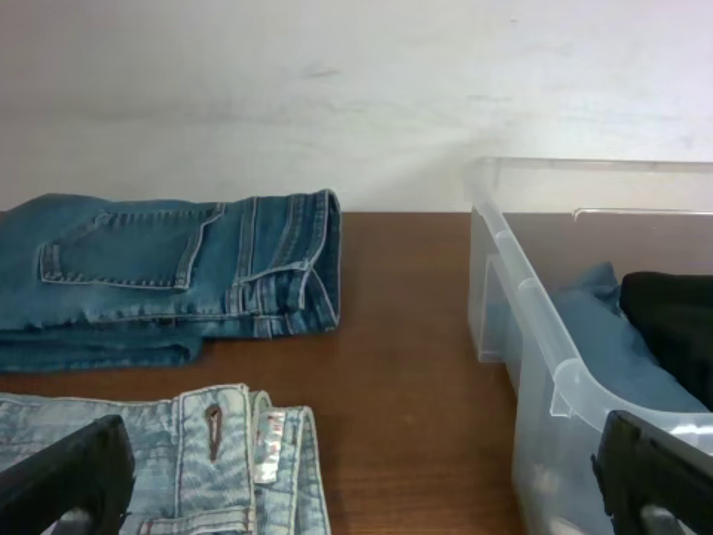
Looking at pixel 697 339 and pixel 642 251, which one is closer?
pixel 697 339

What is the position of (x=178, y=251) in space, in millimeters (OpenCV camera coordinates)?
(-157, -14, 433)

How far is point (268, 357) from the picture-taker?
37.8cm

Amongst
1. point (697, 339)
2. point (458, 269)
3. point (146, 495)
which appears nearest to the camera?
point (146, 495)

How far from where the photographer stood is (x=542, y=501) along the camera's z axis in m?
0.24

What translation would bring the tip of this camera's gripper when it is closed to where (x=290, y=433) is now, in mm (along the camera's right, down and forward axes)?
(-39, 59, 176)

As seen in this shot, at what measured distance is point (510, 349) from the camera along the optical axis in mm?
353

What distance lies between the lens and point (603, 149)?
0.59 metres

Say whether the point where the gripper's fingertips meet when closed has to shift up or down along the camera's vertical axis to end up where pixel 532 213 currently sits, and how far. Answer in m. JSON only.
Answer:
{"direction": "up", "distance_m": 0.078}

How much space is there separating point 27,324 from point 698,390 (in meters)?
0.45

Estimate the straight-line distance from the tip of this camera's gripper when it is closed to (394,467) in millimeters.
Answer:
215

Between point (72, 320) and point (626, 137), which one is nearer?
point (72, 320)

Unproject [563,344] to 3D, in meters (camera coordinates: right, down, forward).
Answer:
(0.076, 0.028, 0.174)

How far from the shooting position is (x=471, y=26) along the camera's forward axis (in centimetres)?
52.5

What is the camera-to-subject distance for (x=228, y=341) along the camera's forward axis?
39.5 cm

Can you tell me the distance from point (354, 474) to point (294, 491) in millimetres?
49

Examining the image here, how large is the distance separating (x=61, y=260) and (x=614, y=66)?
613 millimetres

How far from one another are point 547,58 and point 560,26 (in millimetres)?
35

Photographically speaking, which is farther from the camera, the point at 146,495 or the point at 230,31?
the point at 230,31

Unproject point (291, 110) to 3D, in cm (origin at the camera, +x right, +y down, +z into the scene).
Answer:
(-7.6, -18.5, 57.3)

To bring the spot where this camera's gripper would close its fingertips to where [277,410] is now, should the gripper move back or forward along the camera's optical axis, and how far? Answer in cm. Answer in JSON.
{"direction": "forward", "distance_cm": 18.6}

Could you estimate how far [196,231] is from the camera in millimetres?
459

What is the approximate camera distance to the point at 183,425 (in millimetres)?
263

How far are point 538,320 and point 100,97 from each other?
57.7 centimetres

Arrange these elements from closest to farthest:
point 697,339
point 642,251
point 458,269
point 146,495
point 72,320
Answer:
1. point 146,495
2. point 697,339
3. point 72,320
4. point 642,251
5. point 458,269

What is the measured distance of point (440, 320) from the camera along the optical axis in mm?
421

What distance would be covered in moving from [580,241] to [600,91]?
26.4 centimetres
